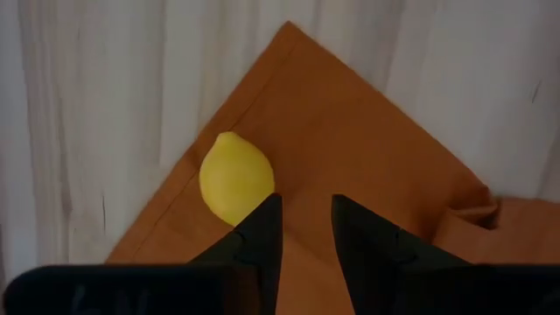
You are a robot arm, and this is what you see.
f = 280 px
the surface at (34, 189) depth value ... 19.8 cm
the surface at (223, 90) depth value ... 18.1 cm
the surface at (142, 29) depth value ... 17.5 cm
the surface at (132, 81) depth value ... 18.2 cm
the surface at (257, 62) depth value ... 17.3 cm
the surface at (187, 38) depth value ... 17.5 cm
